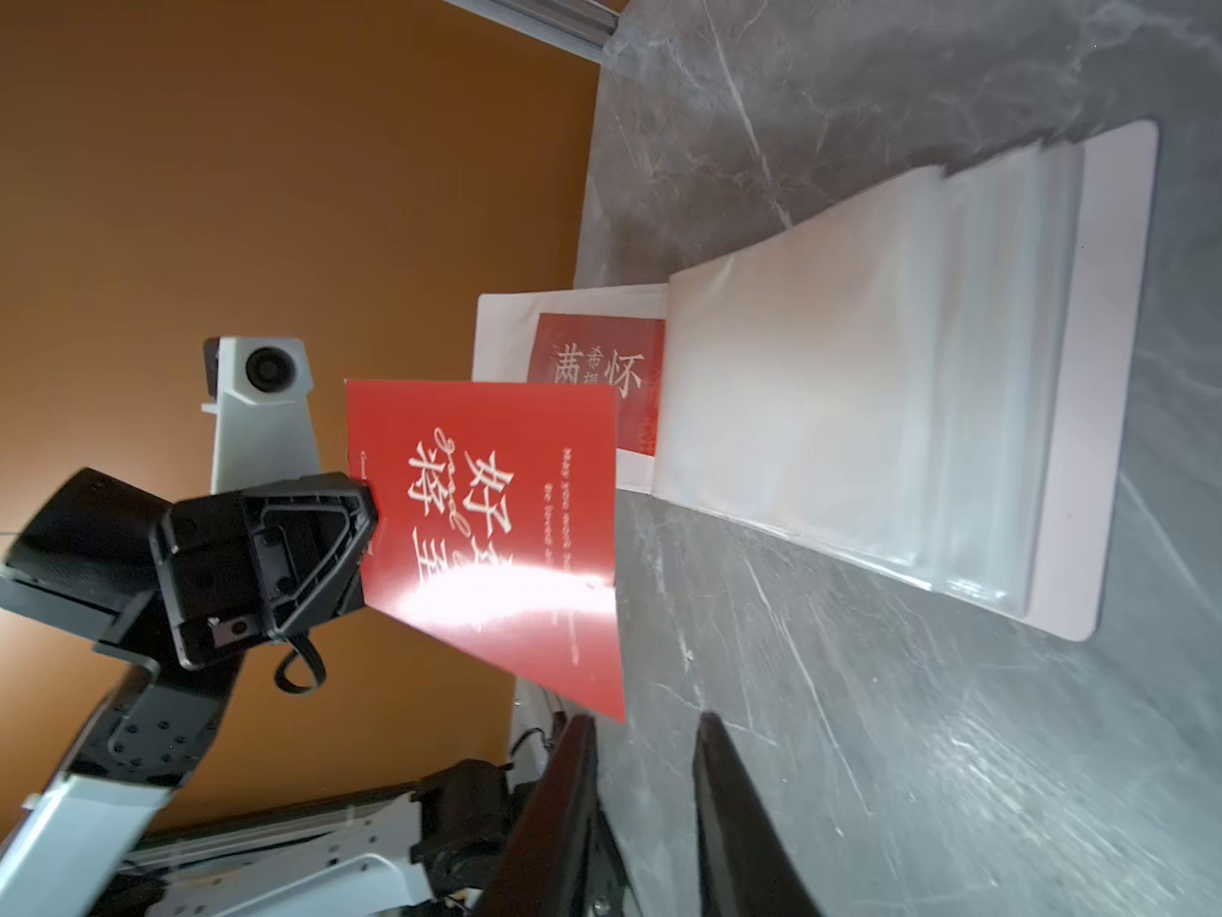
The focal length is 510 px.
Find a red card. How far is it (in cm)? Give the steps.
Position in the image: (486, 463)
Endpoints: (482, 383), (487, 661)
Apparent size = sqrt((487 - 482)^2 + (661 - 383)^2) = 278 px
Physical size: about 9.2 cm
Distance = focal length * physical size / apparent size = 510 * 9.2 / 278 = 16.9 cm
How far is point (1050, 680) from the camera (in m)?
0.16
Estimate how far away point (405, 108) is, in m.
0.59
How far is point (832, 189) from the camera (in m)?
0.25
